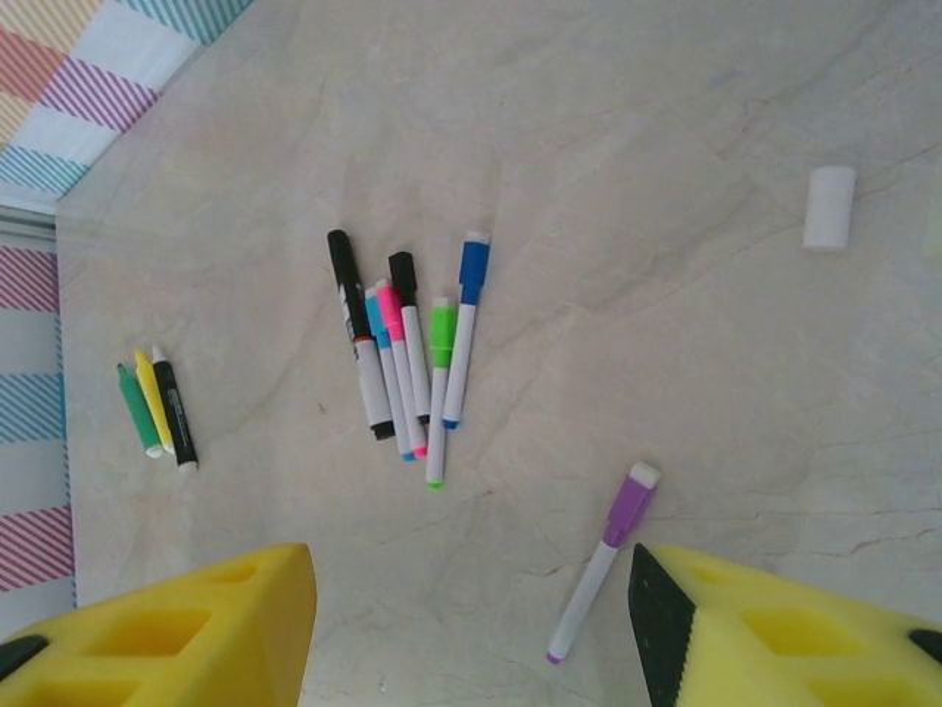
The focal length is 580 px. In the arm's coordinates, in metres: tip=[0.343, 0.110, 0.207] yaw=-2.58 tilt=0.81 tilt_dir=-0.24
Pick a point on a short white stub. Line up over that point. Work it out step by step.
Short white stub: at (832, 206)
Going straight down, the gripper lands at: (737, 466)
Error right in the picture: about 0.042 m
Error up in the picture: about 0.104 m
Picture right, in the arm's axes = (cos(yaw), sin(yaw)) = (cos(-2.58), sin(-2.58)) = (-0.846, -0.533)
Picture up, in the arm's axes = (-sin(yaw), cos(yaw)) = (0.533, -0.846)
Move = error right * picture right + error up * picture up = 0.042 * (-0.846, -0.533) + 0.104 * (0.533, -0.846) = (0.020, -0.110) m
Goal = tip + move = (0.343, 0.110) + (0.020, -0.110) = (0.363, 0.000) m
Length of the move = sqrt(0.020^2 + (-0.110)^2) = 0.112 m
Lined up to begin with (within 0.02 m)? 0.112 >= 0.02, so no
